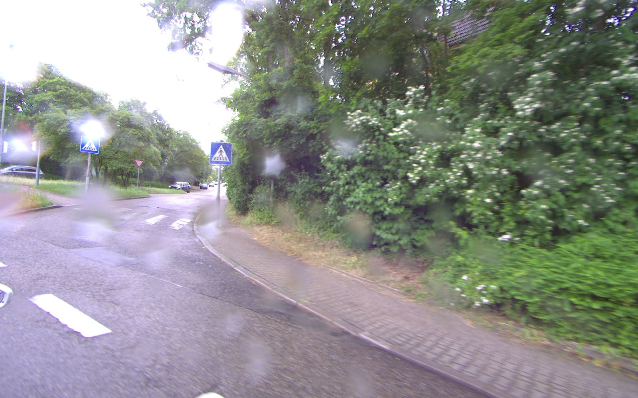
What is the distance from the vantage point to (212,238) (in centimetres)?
991

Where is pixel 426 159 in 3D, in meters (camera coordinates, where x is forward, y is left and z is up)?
(5.78, -1.86, 0.82)

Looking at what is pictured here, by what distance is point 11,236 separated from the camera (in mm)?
6774

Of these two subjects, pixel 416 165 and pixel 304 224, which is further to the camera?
pixel 304 224

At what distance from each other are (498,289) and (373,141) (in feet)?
13.1

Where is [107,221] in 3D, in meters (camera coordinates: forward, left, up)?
(11.24, 7.30, -0.45)

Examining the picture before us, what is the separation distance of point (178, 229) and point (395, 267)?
8041 mm

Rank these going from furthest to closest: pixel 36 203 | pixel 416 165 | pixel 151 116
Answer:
pixel 151 116 → pixel 36 203 → pixel 416 165

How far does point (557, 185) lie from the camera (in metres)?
4.66

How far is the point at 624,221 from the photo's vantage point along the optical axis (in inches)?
178

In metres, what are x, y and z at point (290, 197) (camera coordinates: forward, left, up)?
(11.99, 1.11, 0.37)

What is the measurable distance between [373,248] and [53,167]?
52.1m

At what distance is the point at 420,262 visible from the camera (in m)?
6.58

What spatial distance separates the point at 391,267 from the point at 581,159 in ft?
12.1

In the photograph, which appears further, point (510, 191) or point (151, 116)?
point (151, 116)

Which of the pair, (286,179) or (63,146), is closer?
(286,179)

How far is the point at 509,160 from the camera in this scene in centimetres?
520

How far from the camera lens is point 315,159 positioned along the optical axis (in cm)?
1286

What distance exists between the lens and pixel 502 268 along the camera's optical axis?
15.5ft

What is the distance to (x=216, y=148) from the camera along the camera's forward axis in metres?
12.6

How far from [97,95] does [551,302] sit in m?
49.3

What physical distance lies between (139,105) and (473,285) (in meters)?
58.8

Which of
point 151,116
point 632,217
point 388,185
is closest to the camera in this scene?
point 632,217
